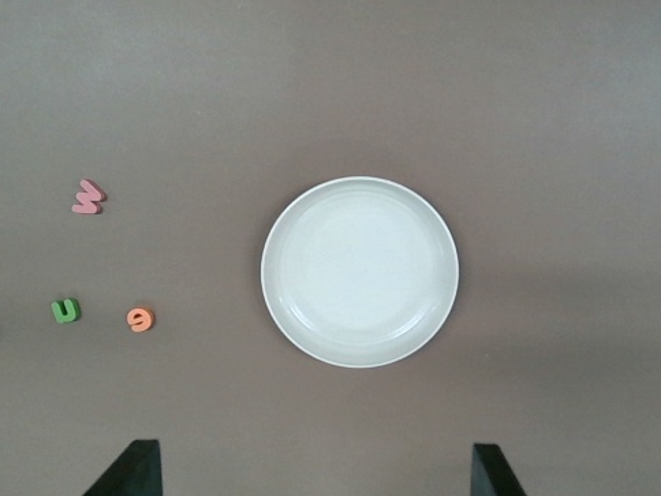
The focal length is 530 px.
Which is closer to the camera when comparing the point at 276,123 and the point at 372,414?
the point at 276,123

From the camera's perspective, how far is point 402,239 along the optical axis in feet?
1.775

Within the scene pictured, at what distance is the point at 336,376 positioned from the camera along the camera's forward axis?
579 millimetres

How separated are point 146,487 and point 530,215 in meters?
0.477

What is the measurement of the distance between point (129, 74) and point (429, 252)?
1.132 ft

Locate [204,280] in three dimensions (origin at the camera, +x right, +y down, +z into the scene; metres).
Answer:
(-0.133, 0.035, 0.566)

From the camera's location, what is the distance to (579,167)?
1.712ft

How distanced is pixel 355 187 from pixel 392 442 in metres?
0.291

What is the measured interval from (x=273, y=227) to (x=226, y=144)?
0.319 feet

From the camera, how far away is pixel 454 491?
0.599 m

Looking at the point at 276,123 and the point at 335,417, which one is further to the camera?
the point at 335,417

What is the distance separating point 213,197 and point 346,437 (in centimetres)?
30.4

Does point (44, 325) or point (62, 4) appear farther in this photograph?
point (44, 325)

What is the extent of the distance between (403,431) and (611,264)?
28.9cm

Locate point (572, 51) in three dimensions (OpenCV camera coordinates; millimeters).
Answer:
(234, -190, 502)

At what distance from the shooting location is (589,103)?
20.07 inches

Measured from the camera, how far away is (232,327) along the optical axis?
0.574m

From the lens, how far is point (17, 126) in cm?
54.4

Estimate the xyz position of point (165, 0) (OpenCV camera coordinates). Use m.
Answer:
(-0.156, -0.235, 0.513)

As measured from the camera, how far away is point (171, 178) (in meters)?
0.546

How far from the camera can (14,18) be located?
524 millimetres
